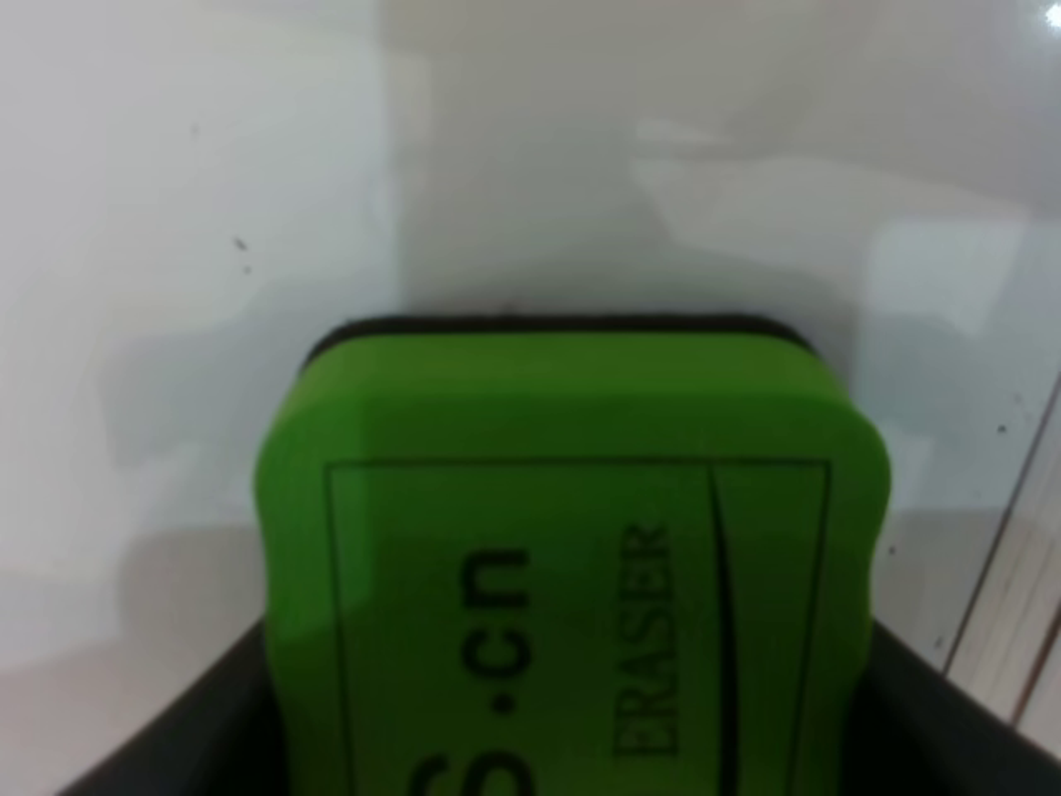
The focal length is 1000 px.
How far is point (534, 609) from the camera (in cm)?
9.2
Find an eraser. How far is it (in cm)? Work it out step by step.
Pixel: (572, 549)
Edges: (266, 557), (871, 557)
Span in pixels = 871 − 266 = 605 px
Physical span ≈ 5.5 cm
Depth = focal length × physical span / span in pixels = 1000 × 5.5 / 605 = 9.1 cm
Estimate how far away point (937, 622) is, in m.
0.125
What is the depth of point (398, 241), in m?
0.099
